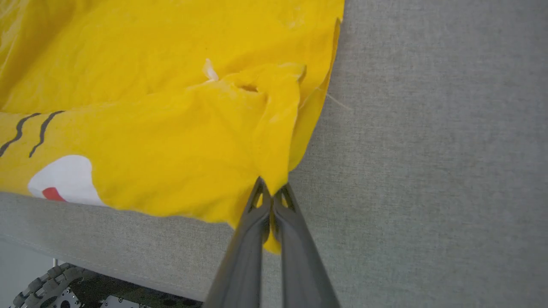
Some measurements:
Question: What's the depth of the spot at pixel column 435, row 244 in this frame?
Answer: 12.0 cm

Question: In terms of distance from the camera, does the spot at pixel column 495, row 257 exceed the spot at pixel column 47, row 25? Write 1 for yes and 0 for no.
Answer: 0

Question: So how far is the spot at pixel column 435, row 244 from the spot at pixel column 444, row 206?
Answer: 2.3 cm

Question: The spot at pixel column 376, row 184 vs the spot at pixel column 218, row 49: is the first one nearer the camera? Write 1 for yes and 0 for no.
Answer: 1

